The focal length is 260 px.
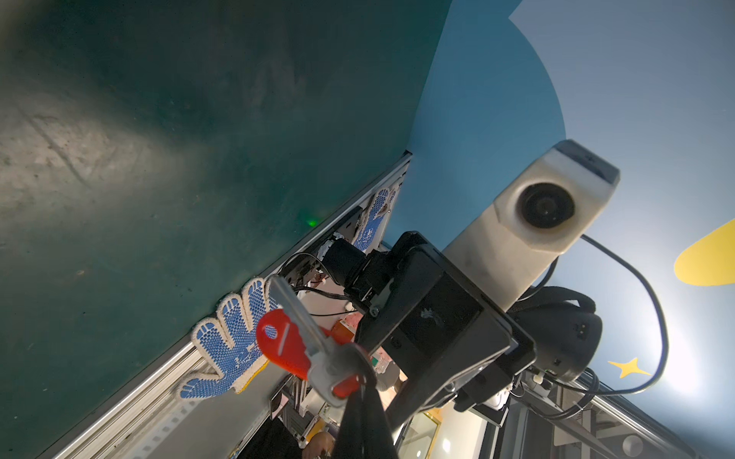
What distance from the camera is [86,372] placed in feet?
0.592

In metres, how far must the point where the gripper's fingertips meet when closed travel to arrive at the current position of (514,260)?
0.099

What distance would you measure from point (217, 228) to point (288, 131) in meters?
0.099

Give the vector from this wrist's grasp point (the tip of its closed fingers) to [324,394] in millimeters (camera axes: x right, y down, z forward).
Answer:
(-14, 3, 13)

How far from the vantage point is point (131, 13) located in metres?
0.112

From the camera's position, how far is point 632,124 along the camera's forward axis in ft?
1.261

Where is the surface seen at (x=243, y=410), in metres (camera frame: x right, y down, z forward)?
(-0.233, 0.286, 0.508)

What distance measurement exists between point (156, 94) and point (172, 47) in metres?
0.023

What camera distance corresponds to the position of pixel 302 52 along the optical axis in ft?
0.645

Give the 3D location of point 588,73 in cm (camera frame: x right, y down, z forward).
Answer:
(33.2, -24.8, 37.8)

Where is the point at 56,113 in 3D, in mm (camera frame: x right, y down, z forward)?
(-128, -56, 108)

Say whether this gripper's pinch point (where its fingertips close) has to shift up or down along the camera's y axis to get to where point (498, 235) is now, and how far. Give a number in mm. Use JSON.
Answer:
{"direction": "up", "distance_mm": 60}

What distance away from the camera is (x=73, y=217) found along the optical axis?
0.131 m

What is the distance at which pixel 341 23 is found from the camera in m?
0.214

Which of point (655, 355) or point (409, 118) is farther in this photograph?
point (655, 355)

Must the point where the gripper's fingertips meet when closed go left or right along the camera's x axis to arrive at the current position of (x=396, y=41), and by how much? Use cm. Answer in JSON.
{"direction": "right", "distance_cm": 4.1}

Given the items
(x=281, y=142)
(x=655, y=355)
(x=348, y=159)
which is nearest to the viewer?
(x=281, y=142)

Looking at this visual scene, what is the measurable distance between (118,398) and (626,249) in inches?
29.67

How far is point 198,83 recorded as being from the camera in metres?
0.147

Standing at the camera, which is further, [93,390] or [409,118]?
[409,118]

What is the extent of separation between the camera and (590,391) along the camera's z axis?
48.4 cm

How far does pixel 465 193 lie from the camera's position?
0.574 meters

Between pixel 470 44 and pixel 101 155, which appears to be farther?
pixel 470 44

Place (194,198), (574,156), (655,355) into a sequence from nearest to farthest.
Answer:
1. (574,156)
2. (194,198)
3. (655,355)

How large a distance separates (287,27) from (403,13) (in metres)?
0.174

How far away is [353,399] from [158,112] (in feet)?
0.545

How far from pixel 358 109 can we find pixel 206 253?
22.1cm
